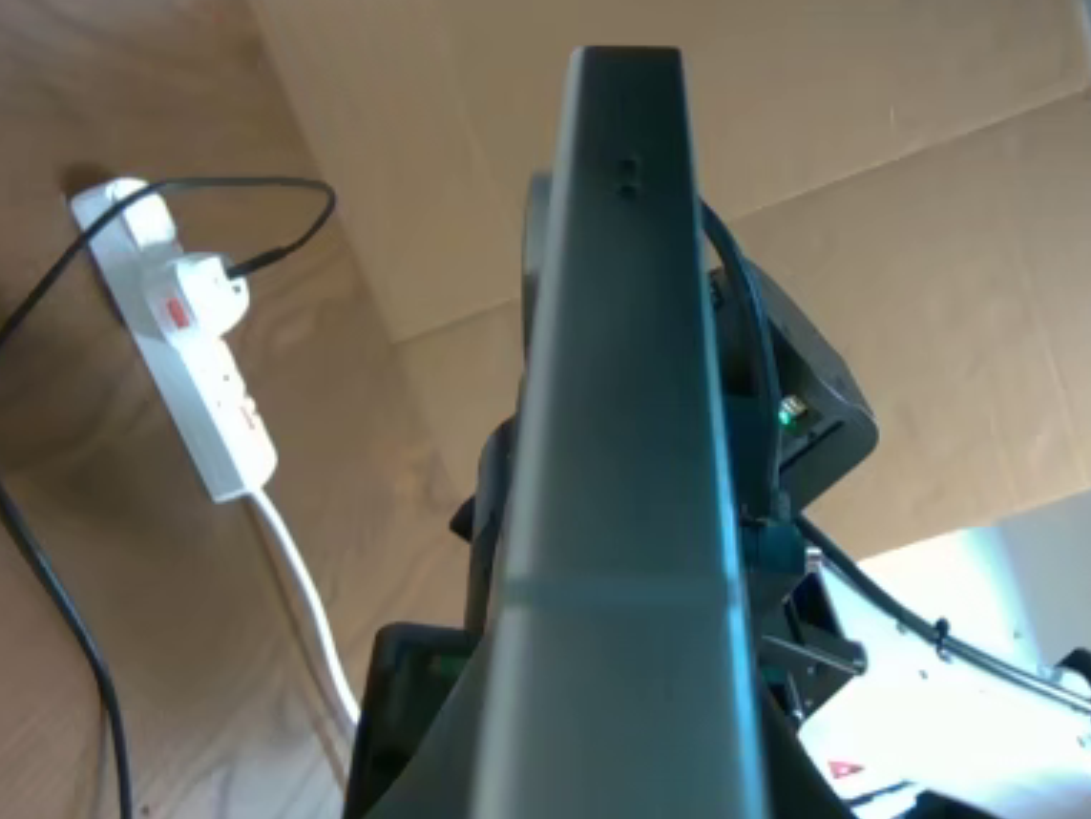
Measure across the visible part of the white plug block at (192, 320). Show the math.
Real size ≈ 19.0 cm
Edges: (134, 203), (271, 477)
Size in the image = √((271 − 134)² + (477 − 203)²) = 306 px
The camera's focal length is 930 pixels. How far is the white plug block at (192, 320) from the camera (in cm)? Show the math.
Depth = focal length × real size ÷ size in the image = 930 × 19.0 ÷ 306 = 57.7 cm
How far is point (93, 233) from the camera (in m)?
0.537
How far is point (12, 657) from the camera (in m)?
0.392
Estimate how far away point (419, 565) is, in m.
0.861
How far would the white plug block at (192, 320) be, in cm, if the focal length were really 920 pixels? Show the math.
Depth = focal length × real size ÷ size in the image = 920 × 19.0 ÷ 306 = 57.1 cm
